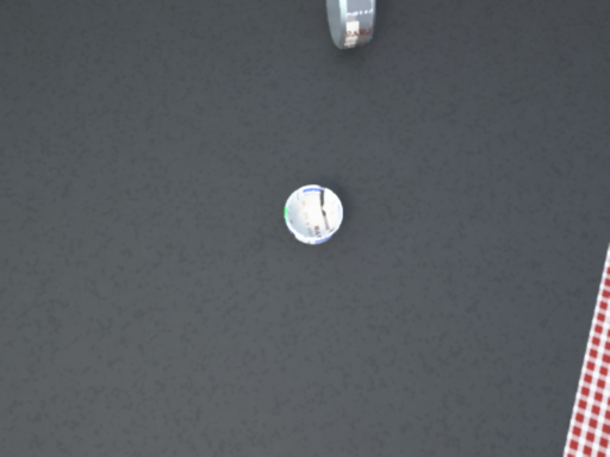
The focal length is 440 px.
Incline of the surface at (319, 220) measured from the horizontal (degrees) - 0°
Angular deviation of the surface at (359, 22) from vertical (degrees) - 23°
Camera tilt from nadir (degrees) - 17°
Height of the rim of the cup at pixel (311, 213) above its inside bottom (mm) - 35 mm
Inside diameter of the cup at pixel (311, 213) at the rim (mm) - 50 mm
